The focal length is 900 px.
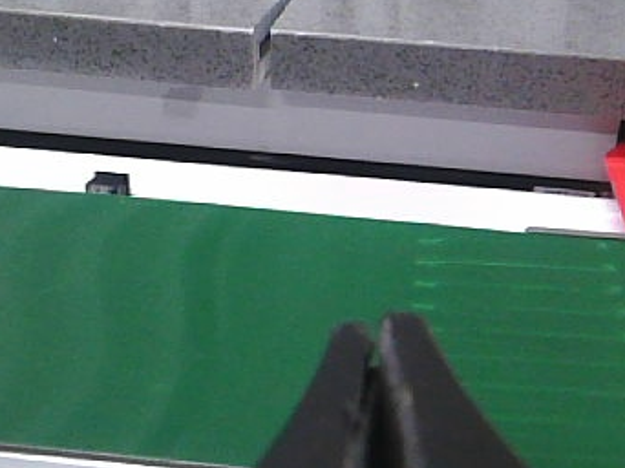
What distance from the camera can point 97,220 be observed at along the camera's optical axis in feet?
1.266

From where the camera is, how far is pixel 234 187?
561 millimetres

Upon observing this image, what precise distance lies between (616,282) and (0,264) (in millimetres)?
238

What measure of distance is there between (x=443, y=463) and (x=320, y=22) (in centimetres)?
48.7

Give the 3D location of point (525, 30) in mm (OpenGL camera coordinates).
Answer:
(133, 127, -546)

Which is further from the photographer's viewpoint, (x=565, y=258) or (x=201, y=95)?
(x=201, y=95)

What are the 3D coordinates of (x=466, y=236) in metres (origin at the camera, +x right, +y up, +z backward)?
(0.065, -0.001, -0.378)

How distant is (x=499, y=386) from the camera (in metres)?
0.299

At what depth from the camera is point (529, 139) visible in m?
0.551

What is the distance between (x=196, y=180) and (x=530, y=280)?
274 millimetres

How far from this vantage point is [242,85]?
1.796ft

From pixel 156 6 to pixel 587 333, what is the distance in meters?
0.359

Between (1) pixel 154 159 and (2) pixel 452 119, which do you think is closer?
(2) pixel 452 119

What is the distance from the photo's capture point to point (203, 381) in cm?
30.0

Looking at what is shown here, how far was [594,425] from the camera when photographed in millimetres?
284

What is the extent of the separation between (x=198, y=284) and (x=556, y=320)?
0.134 meters

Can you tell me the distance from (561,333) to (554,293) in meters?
0.026

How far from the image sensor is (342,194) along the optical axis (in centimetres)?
55.6

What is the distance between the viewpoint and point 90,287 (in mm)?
343

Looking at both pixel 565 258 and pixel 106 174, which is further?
pixel 106 174

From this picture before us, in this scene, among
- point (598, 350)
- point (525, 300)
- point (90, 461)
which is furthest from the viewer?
point (525, 300)

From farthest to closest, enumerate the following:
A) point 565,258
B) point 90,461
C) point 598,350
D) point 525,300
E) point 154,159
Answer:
point 154,159, point 565,258, point 525,300, point 598,350, point 90,461

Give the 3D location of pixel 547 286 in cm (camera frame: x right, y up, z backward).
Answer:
(9.1, -2.0, -34.8)
